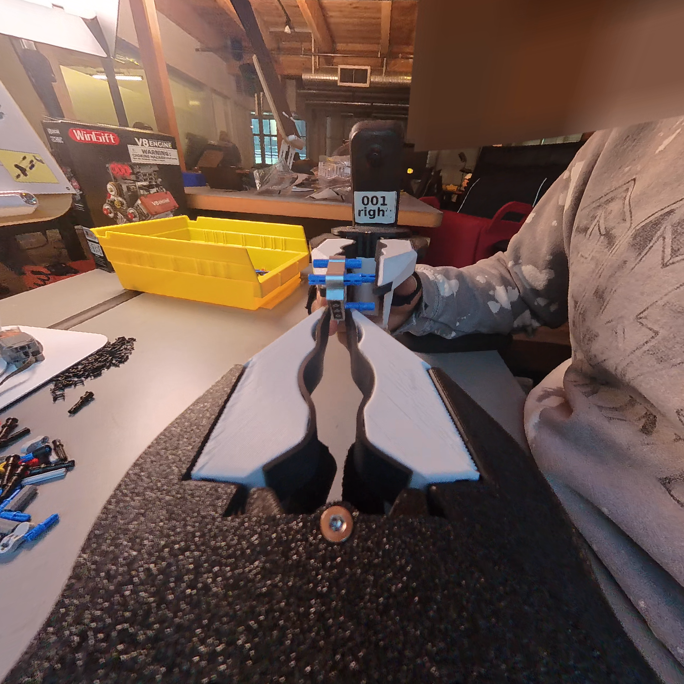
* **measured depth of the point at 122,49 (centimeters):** 338
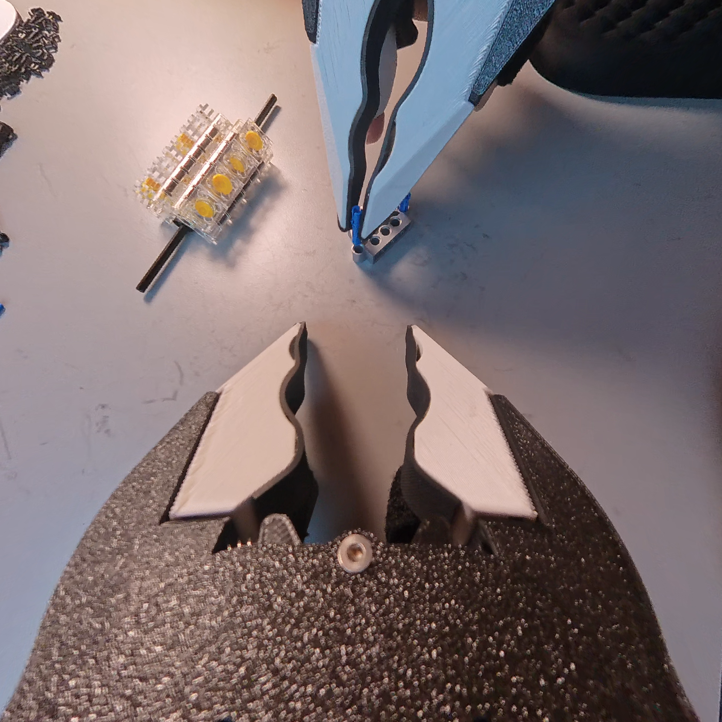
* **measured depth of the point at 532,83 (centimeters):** 20
